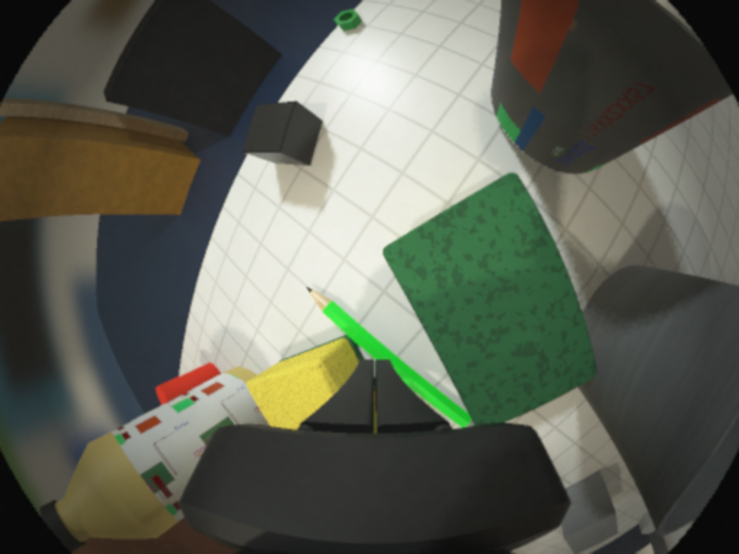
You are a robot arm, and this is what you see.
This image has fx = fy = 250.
Question: What distance separates the surface at x=429, y=143 from the camera? Roughly is fine.
Answer: 115 mm.

Question: Give me the depth of the pencil at x=383, y=352. Roughly is fine.
Answer: 129 mm.

Question: How distant is the nut at x=351, y=23 from the cube at x=283, y=133? Roughly is fine.
Answer: 103 mm.

Question: Is it the case that the surface at x=319, y=16 lies farther from the camera than the nut at x=351, y=23?
Answer: Yes.

Question: What distance is the bottle at x=163, y=447 from the camera at? Roughly is fine.
Answer: 84 mm.

Question: Can you tell how far the sponge at x=495, y=302 is from the camera? Roughly is fine.
Answer: 81 mm.

Question: How far off is the sponge at x=495, y=302 from the bottle at x=163, y=447? Roughly is fine.
Answer: 181 mm.

